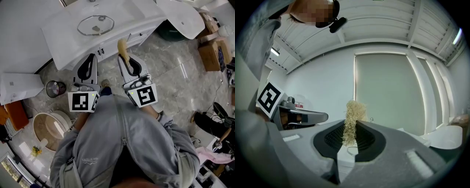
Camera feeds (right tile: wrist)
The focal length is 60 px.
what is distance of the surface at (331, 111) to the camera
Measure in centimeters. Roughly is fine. About 90 centimeters from the camera.
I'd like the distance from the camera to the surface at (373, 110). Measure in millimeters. I'd say 873 millimeters.
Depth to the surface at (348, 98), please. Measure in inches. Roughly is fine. It's roughly 36 inches from the lens.
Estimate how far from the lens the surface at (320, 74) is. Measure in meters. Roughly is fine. Looks like 1.28 meters.
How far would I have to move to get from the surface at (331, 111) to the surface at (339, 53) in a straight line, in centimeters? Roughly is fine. Looks like 156 centimeters.
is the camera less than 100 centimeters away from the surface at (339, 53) no
